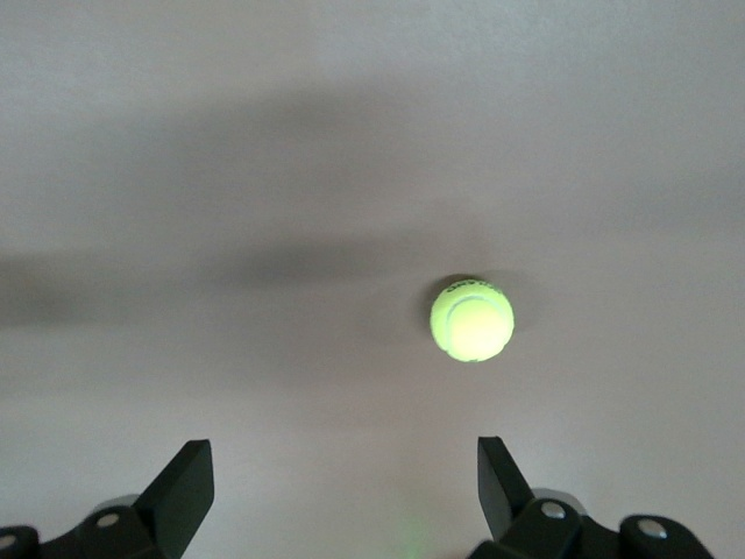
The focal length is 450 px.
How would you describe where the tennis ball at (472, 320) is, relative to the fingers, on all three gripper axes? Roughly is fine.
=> Right by 3 inches, then up by 0 inches, then forward by 7 inches
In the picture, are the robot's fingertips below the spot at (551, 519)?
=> No
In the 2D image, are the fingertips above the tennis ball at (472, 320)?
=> No
